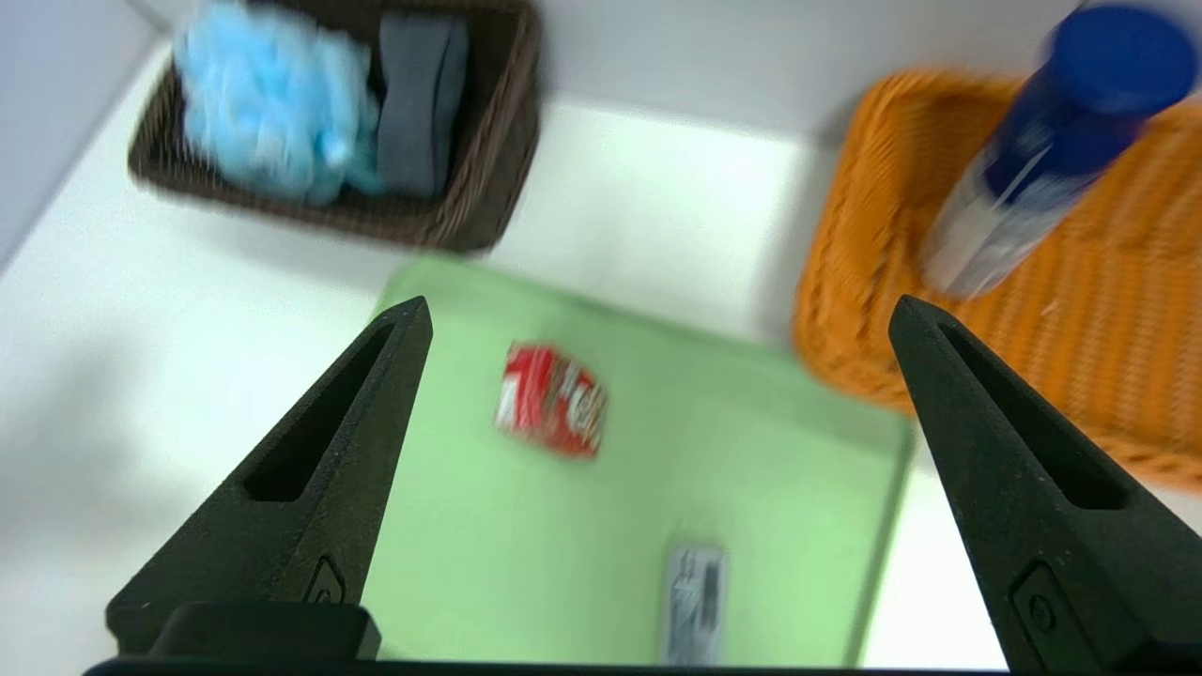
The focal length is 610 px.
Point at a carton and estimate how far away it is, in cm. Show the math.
Pixel: (548, 399)
Edge pixels: (545, 448), (560, 352)
Size in pixels = √((560 − 545)² + (448 − 352)²) = 97 px
True size ≈ 5.5 cm
Distance from the camera = focal length × true size ÷ size in pixels = 610 × 5.5 ÷ 97 = 34.6 cm
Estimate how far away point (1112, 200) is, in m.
0.345
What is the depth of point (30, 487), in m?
0.501
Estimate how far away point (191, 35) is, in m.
0.440
